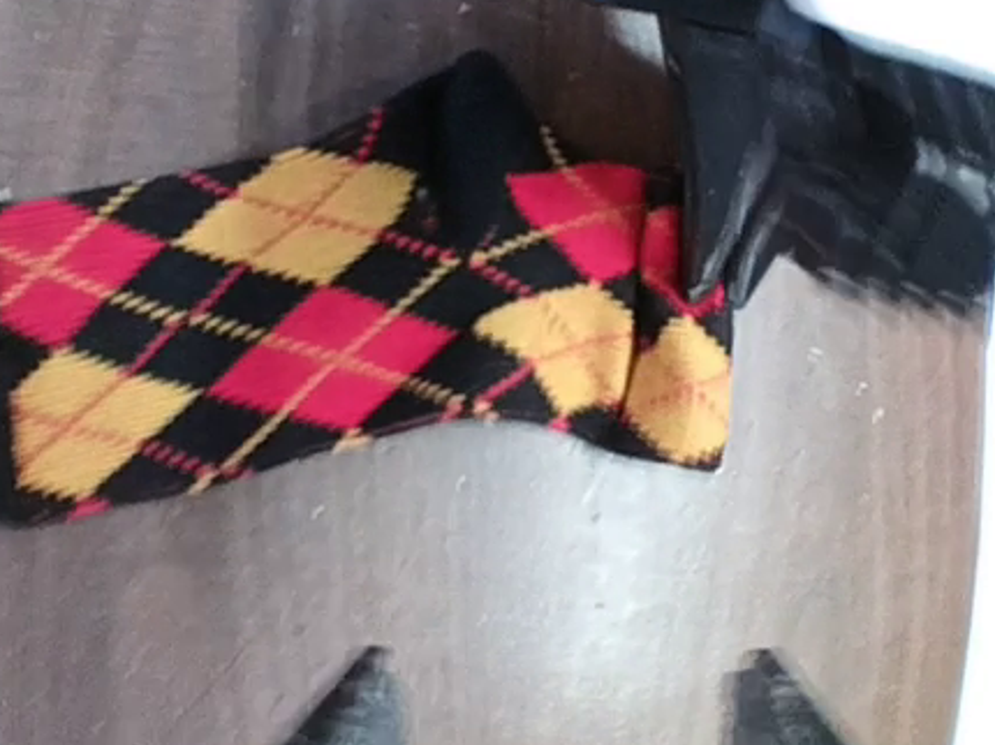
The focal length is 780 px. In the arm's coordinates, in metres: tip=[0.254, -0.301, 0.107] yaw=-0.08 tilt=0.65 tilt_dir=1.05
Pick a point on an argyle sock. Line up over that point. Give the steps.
Argyle sock: pixel (139, 341)
Where the gripper would land: (446, 553)
Offset right in the image ≈ -0.074 m
Offset up in the image ≈ 0.049 m
Image right, in the arm's axes = (cos(yaw), sin(yaw)) = (cos(-0.08), sin(-0.08)) = (0.997, -0.080)
Image up, in the arm's axes = (-sin(yaw), cos(yaw)) = (0.080, 0.997)
Move = offset right · image right + offset up · image up = -0.074 · (0.997, -0.080) + 0.049 · (0.080, 0.997) = (-0.070, 0.055) m
Target = tip + move = (0.254, -0.301) + (-0.070, 0.055) = (0.184, -0.246) m
Distance to move = √((-0.070)² + 0.055²) = 0.089 m
Lined up before moving (within 0.02 m)? 0.089 ≥ 0.02, so no
